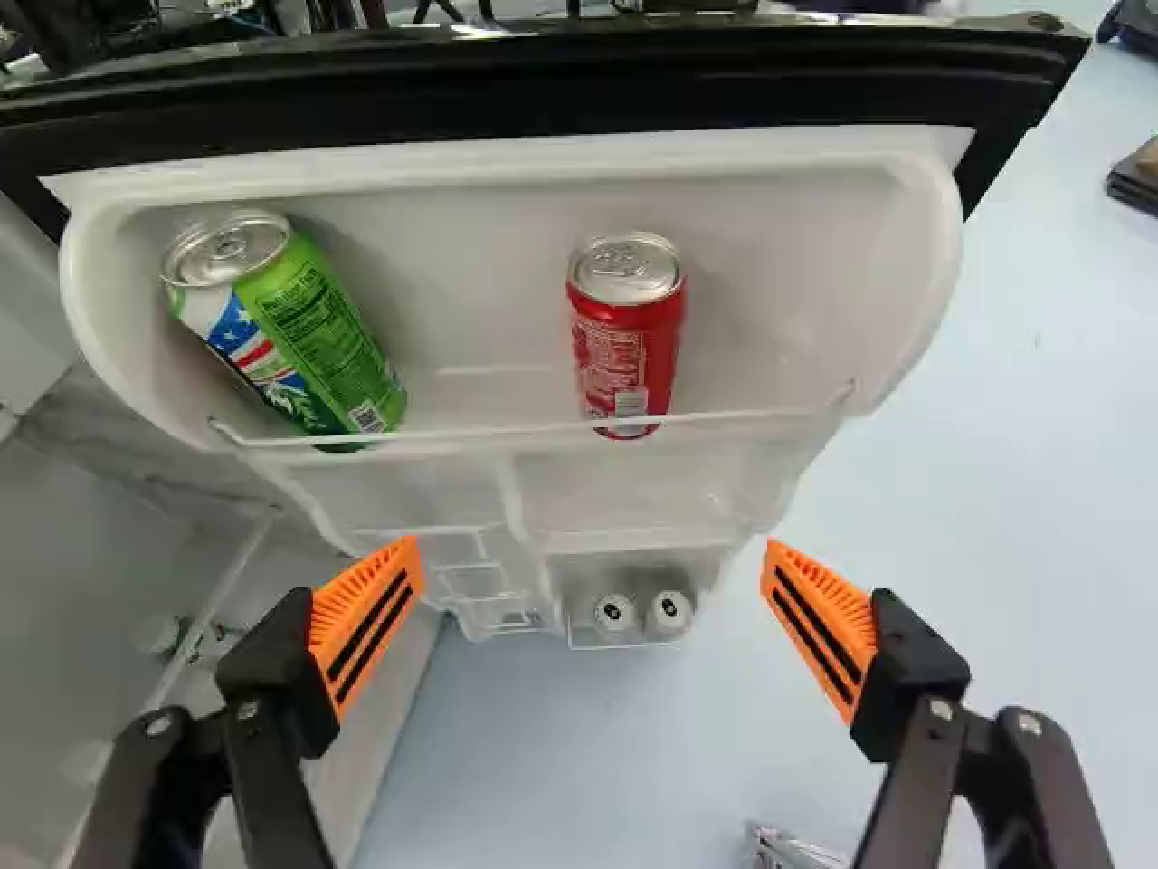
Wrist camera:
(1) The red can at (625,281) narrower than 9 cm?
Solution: Yep
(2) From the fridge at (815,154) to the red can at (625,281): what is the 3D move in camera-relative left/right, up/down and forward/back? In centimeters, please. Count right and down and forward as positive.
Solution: (-7.9, 4.9, 1.2)
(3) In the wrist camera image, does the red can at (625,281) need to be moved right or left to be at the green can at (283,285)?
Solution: left
